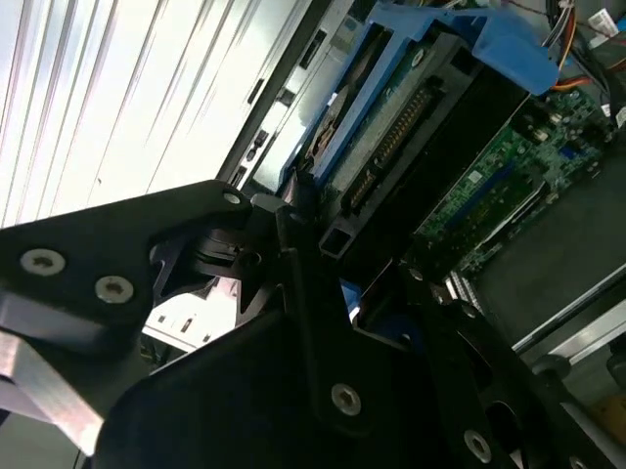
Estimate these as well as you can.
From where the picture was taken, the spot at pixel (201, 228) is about 3.8 inches away.
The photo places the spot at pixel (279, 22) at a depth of 15.7 inches.
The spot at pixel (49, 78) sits 17.2 inches from the camera.
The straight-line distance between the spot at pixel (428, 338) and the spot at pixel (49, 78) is 20.4 inches.
